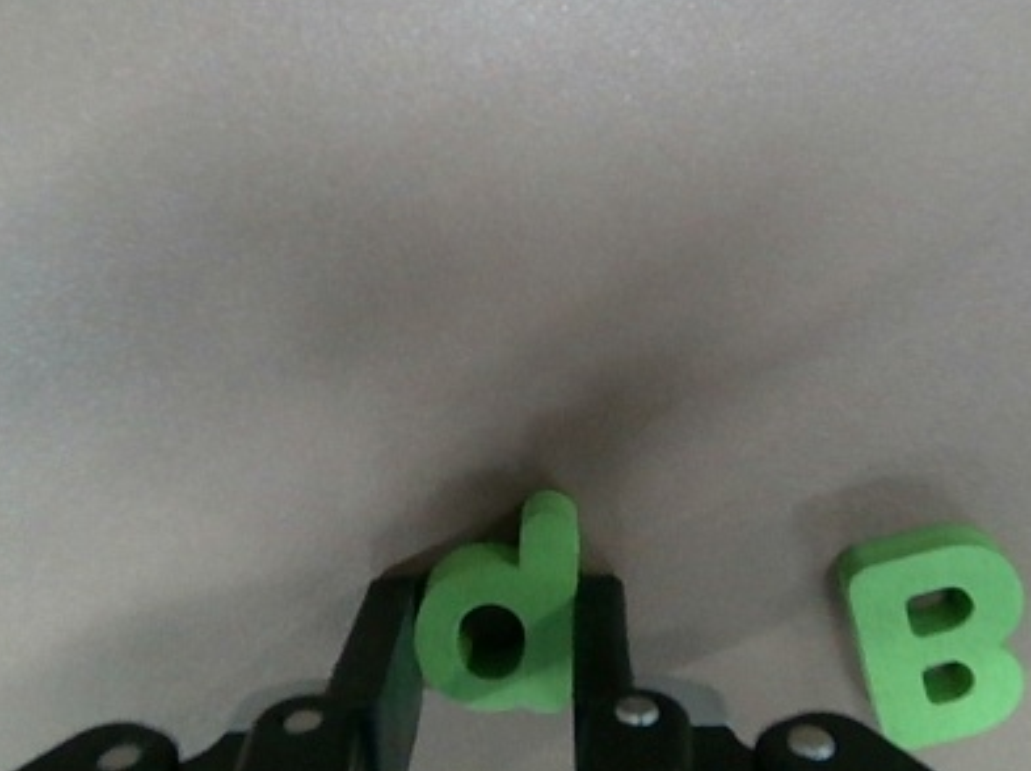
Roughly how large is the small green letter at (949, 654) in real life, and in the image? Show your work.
True size ≈ 3.3 cm
Endpoints: (917, 532), (971, 734)
Apparent size = √((971 - 917)² + (734 - 532)²) = 209 px
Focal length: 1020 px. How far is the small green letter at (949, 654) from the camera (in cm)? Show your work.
Depth = focal length · true size / apparent size = 1020 · 3.3 / 209 = 16.1 cm
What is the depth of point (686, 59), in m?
0.14
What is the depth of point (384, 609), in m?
0.15
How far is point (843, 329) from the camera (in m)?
0.15
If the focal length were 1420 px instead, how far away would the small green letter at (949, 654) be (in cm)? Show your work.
Depth = focal length · true size / apparent size = 1420 · 3.3 / 209 = 22.4 cm
